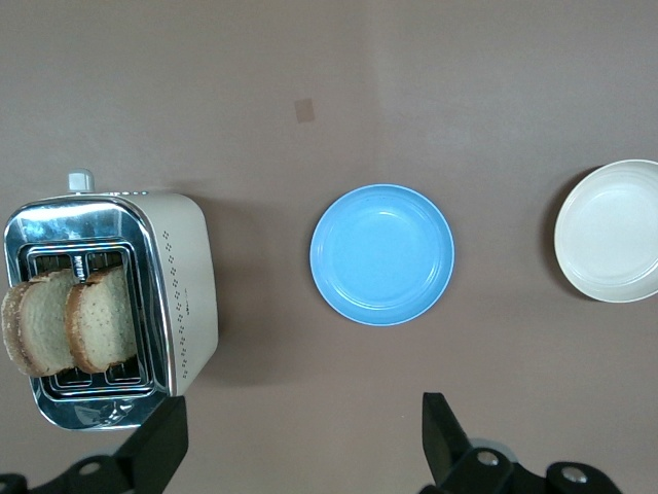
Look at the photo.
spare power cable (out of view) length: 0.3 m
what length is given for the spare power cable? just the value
0.3 m

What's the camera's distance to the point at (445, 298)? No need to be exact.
23 in

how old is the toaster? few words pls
Can't tell from the photo

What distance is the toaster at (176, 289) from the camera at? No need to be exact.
17 in

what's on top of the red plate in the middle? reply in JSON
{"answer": "nothing", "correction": "the middle plate is blue, not red, and it's empty"}

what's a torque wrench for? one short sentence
It tightens a bolt or nut to a set torque.

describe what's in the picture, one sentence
A toaster with two slices of bread in it sits to the left of a blue plate and a white plate on a plain surface, with black gripper fingers at the bottom edge.

